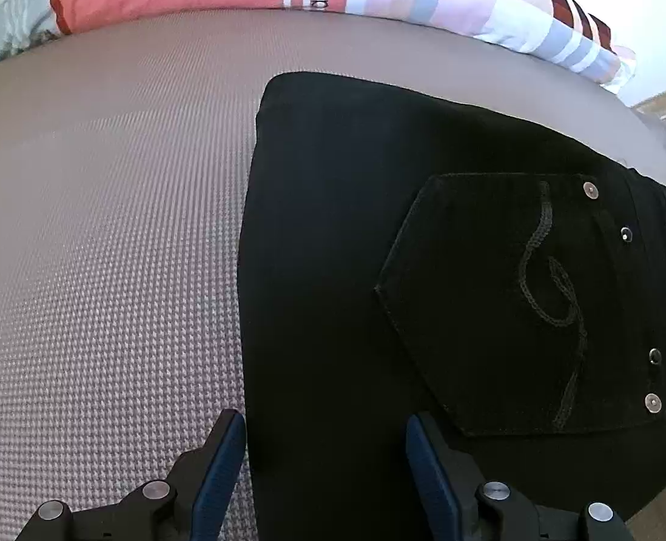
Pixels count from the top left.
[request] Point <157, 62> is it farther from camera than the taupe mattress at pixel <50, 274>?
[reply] Yes.
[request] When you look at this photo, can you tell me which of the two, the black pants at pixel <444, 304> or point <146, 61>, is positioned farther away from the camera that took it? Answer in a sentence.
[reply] Between the black pants at pixel <444, 304> and point <146, 61>, the greater distance from the camera belongs to point <146, 61>.
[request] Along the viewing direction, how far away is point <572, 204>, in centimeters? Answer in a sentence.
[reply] In this image, the depth of point <572, 204> is roughly 15.0 centimeters.
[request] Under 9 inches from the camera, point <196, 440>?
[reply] Yes.
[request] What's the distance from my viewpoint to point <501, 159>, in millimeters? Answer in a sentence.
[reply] In camera coordinates, point <501, 159> has a depth of 154 millimeters.
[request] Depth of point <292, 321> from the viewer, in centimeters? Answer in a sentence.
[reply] From where the picture was taken, point <292, 321> is about 12.3 centimeters away.
